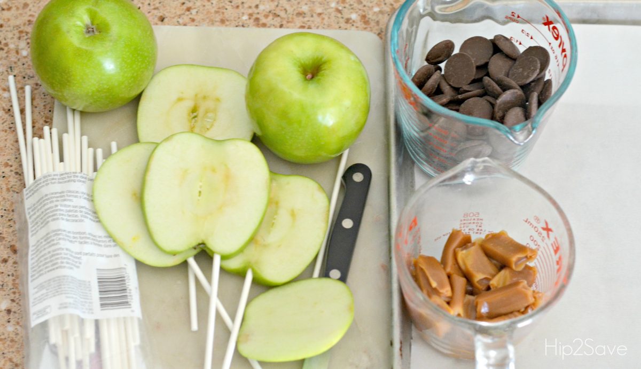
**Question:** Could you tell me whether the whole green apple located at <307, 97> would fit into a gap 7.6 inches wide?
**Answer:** yes

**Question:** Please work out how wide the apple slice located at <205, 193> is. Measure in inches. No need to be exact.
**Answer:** 3

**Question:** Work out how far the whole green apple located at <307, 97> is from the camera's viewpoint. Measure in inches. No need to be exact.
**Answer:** 23

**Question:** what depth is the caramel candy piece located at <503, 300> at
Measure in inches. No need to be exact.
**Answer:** 22

